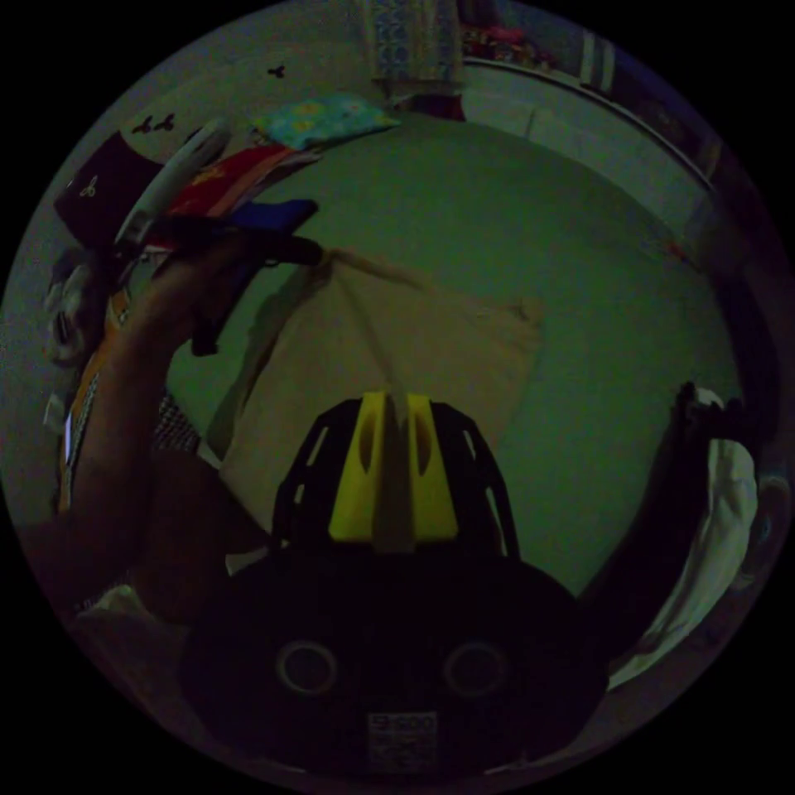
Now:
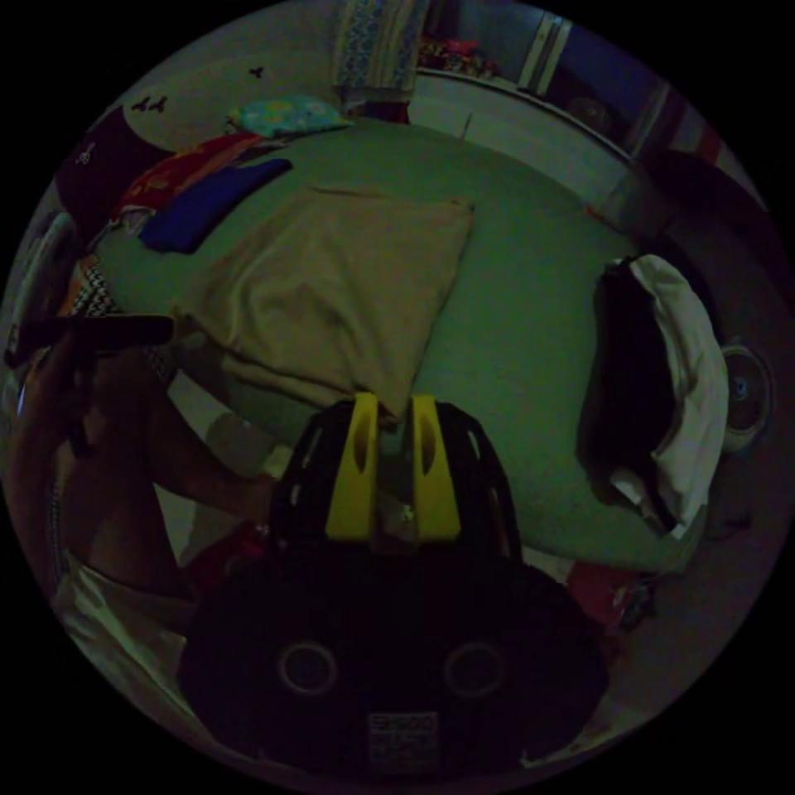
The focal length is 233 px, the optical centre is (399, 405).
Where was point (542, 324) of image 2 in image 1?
[576, 512]
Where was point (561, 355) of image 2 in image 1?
[580, 548]
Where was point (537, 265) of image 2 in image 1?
[604, 410]
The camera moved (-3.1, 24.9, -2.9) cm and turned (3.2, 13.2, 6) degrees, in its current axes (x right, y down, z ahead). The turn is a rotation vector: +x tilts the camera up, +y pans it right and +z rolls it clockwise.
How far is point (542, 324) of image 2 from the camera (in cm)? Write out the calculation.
In image 1: (576, 512)
Lens distortion: too large to triangulate
Depth by eye ≈ 29.6 cm
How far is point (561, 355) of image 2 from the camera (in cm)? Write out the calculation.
In image 1: (580, 548)
Lens distortion: too large to triangulate
Depth by eye ≈ 28.5 cm
